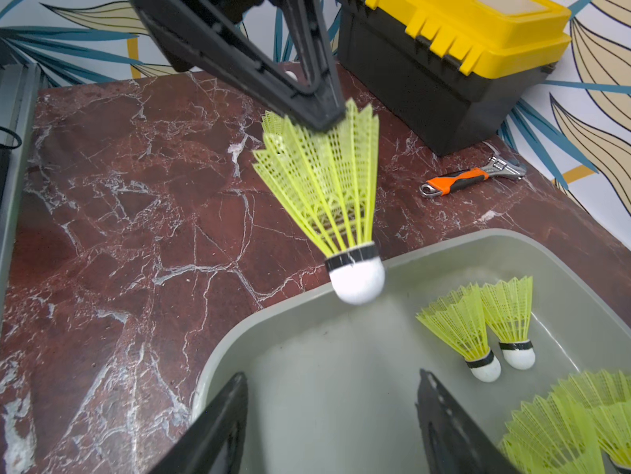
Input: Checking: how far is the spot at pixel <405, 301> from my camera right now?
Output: Its depth is about 281 millimeters.
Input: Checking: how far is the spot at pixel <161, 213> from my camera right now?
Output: Its depth is about 334 millimeters.
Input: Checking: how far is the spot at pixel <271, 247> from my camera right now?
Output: Its depth is about 317 millimeters.
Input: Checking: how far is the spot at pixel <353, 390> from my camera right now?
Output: Its depth is about 238 millimeters.
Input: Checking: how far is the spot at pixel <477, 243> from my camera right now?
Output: Its depth is about 266 millimeters.
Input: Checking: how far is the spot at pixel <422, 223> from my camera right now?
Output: Its depth is about 350 millimeters.
